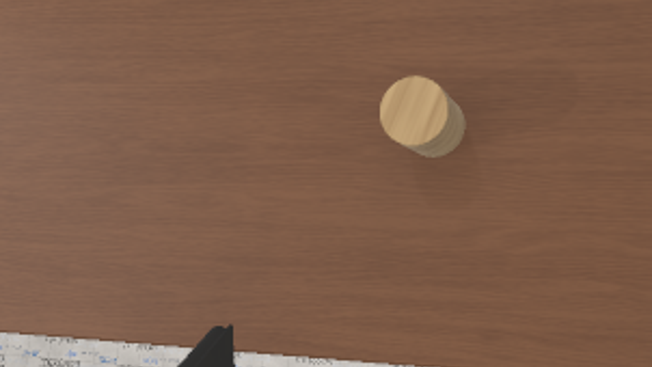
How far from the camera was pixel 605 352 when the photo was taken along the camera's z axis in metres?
0.418

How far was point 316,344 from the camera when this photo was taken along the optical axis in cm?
48.8

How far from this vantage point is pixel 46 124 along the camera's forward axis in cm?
58.9

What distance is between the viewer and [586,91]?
1.425 feet

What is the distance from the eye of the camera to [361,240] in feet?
1.585

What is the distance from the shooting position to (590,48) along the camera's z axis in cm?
43.6

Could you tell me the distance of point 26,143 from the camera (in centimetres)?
59.4
